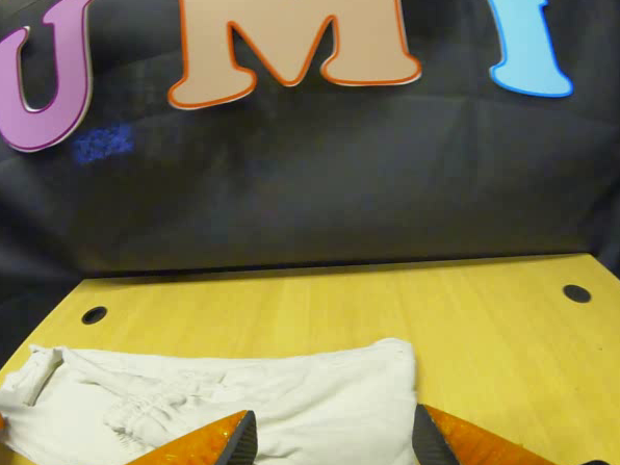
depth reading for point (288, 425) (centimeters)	30
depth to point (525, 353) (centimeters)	37
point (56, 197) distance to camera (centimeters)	48
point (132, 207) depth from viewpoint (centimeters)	50
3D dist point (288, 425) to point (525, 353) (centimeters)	34
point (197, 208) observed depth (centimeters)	51
